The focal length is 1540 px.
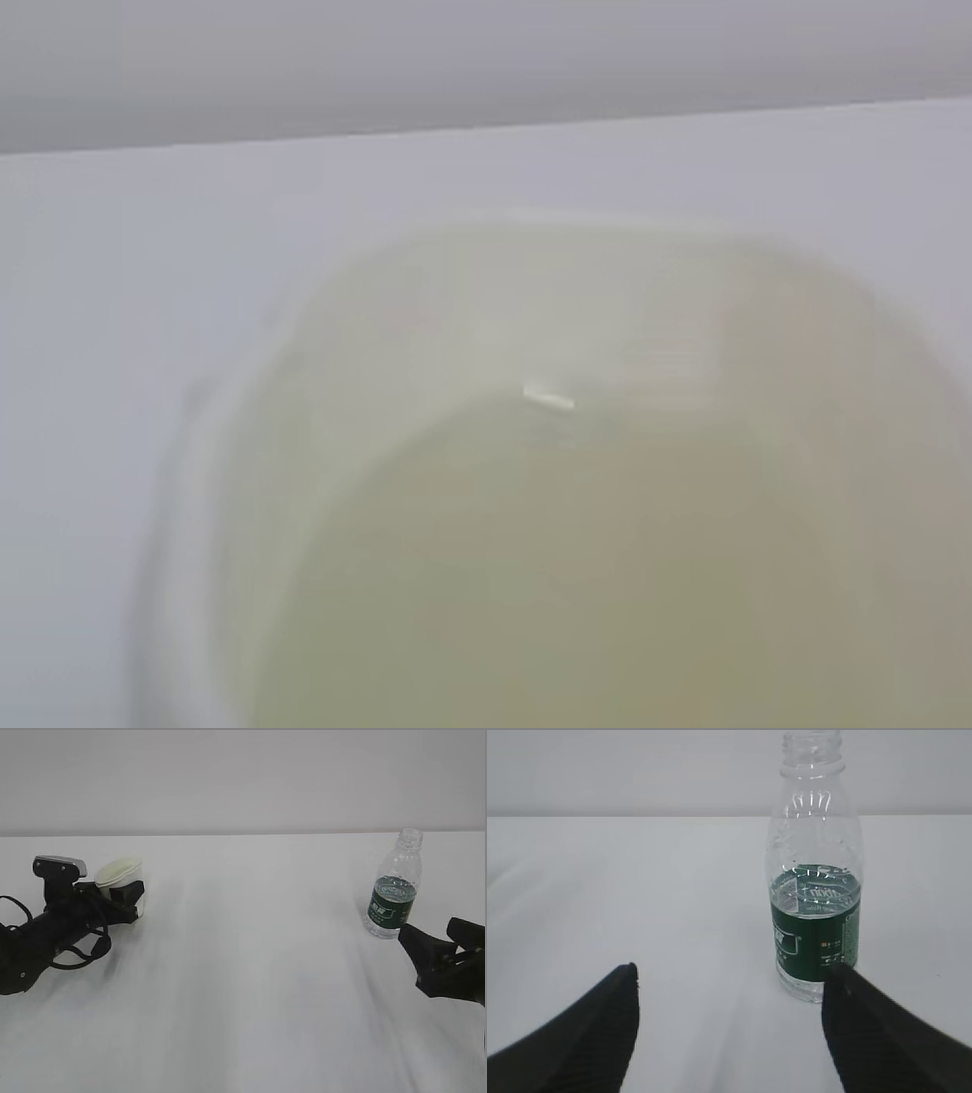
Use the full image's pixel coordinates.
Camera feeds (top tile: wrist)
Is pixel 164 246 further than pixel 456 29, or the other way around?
pixel 456 29

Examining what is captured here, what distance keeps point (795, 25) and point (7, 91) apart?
188mm

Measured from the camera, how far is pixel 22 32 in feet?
1.058

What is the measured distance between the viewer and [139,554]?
21.4cm

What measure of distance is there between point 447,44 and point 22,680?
205mm

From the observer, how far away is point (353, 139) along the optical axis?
337mm

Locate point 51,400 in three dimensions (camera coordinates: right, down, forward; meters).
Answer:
(-0.068, 0.006, 0.244)

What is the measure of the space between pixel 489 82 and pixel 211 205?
0.294 ft

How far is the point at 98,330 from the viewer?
262 mm

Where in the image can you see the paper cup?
(637, 698)

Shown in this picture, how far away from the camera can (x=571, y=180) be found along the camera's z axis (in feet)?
1.085

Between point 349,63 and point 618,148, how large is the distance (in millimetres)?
64

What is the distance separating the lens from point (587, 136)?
351mm

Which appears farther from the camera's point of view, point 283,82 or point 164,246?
point 283,82

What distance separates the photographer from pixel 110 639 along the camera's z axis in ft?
0.655

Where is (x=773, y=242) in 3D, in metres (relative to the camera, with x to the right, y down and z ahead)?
(0.057, -0.024, 0.308)

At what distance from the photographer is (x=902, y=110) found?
1.257ft
